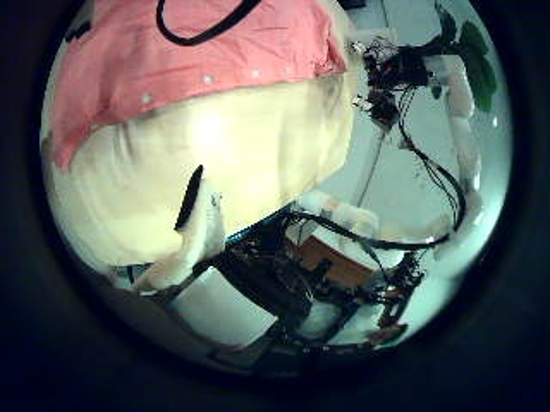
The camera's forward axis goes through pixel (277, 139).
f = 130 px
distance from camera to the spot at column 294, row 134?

32.0 cm

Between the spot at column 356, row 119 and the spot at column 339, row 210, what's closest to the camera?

the spot at column 339, row 210

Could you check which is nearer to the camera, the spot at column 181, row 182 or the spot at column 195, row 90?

the spot at column 195, row 90

